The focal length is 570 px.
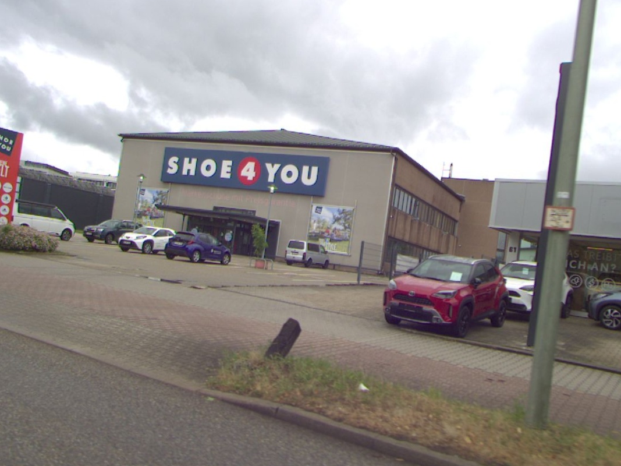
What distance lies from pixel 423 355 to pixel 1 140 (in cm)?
2028

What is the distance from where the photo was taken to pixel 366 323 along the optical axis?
1204 cm

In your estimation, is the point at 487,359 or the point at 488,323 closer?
the point at 487,359

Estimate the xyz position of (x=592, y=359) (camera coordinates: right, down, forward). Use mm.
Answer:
(5444, 2336, 10777)

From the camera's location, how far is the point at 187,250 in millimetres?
28292

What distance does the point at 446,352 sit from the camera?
9.74 meters

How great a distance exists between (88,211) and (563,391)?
6884cm

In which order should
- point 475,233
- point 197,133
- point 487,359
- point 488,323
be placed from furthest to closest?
point 475,233
point 197,133
point 488,323
point 487,359

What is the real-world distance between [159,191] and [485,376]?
174ft

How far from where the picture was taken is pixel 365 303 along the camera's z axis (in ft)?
51.9

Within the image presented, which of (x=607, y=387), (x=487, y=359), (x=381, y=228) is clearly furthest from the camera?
(x=381, y=228)

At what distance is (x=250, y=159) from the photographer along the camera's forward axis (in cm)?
5302

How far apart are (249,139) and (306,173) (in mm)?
7564

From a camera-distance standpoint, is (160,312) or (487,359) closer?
(487,359)

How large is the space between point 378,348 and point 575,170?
511 cm

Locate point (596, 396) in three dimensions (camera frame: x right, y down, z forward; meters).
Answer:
(3.88, 2.13, 7.56)

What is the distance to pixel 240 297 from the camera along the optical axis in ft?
46.4

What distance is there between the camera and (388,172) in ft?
155

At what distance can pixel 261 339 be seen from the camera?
8.88 metres

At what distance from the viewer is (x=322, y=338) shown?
9.64m

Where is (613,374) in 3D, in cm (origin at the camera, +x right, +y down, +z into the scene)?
(507, 227, 934)

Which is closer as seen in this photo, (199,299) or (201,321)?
(201,321)

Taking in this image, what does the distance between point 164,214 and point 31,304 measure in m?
48.6
